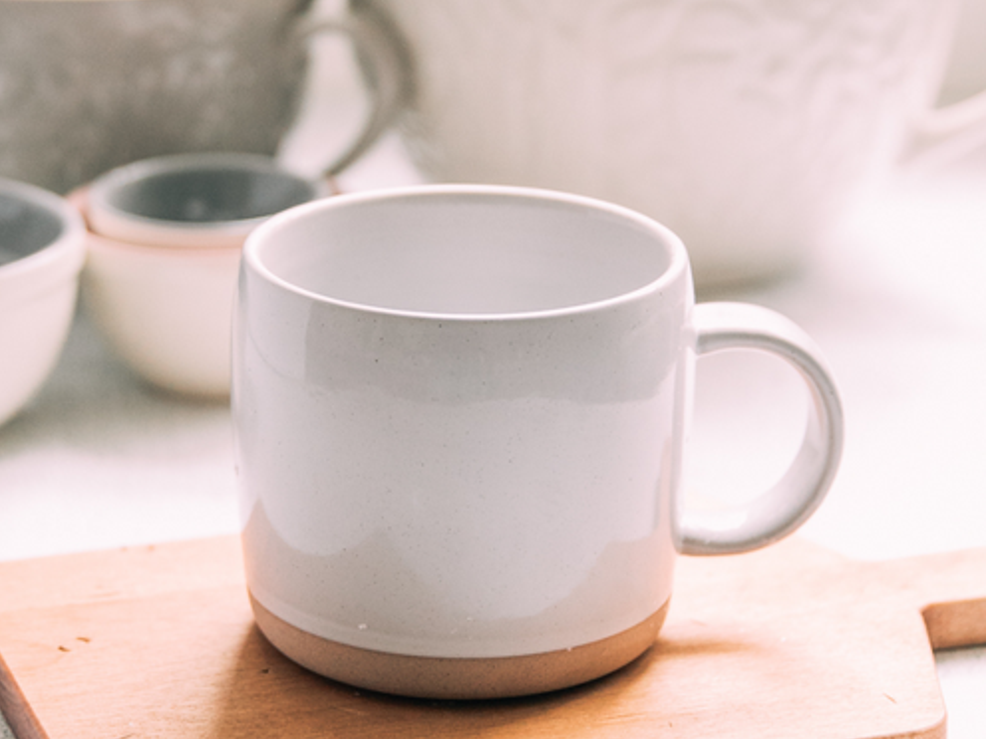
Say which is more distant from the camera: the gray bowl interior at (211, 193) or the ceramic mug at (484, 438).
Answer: the gray bowl interior
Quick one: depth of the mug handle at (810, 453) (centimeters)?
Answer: 51.3 centimeters
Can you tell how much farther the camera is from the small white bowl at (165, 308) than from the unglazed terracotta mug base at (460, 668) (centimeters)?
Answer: 15.8 centimeters
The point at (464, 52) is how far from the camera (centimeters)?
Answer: 70.1 centimeters
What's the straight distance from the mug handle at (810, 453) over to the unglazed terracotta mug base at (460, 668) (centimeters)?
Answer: 9.1 centimeters
